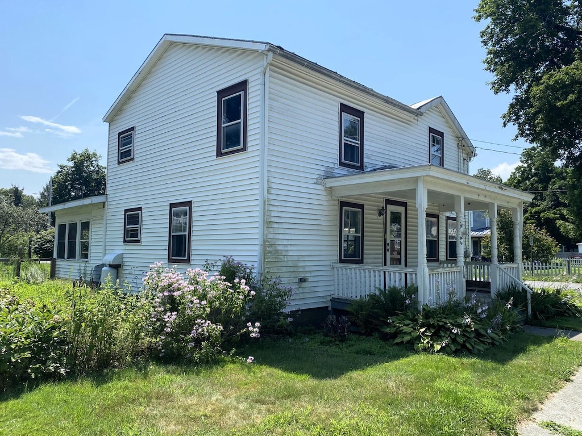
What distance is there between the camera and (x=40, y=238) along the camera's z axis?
2934 cm

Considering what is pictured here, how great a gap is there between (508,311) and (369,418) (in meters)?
6.22

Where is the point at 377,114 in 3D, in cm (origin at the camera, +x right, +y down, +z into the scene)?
(258, -309, 1192)

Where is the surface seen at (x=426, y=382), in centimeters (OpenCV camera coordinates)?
(178, 216, 521)

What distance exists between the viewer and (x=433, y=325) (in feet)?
24.5

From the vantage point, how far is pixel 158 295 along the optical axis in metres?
6.56

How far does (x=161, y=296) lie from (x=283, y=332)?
9.62 feet

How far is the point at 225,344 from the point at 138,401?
2609 millimetres

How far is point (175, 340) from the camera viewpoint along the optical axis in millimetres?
6133

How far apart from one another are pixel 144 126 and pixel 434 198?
9.45 m

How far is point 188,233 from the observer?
1084 cm

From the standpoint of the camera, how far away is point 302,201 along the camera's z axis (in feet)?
31.3

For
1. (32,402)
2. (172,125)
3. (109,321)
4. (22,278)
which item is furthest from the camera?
(22,278)

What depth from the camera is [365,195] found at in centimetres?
1034

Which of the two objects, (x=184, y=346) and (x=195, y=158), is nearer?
(x=184, y=346)

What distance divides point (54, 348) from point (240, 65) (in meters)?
7.32

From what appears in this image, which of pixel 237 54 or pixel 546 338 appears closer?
pixel 546 338

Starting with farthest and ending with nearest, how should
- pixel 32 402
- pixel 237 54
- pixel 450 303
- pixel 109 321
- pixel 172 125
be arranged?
pixel 172 125 > pixel 237 54 > pixel 450 303 > pixel 109 321 > pixel 32 402

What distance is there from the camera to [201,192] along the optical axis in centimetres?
1055

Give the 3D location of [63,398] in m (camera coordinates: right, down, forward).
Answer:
(-2.50, 1.98, 4.36)

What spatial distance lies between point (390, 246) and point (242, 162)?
17.9ft

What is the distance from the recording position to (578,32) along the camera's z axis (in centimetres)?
1816

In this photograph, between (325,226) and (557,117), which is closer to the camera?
(325,226)
